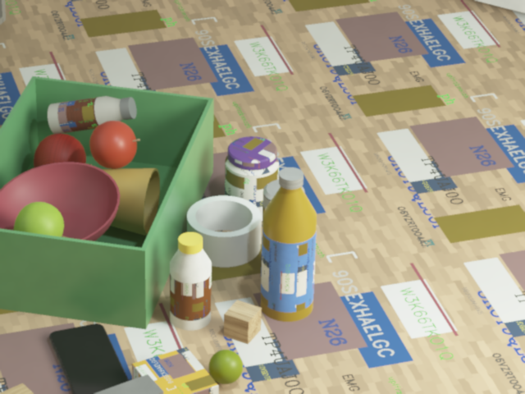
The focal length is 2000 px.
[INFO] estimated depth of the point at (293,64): 3.1 meters.
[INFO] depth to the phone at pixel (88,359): 2.4 meters.
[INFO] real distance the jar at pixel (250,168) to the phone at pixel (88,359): 0.4 meters.
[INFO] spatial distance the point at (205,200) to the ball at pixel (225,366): 0.3 meters.
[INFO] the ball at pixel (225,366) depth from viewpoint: 2.4 meters.
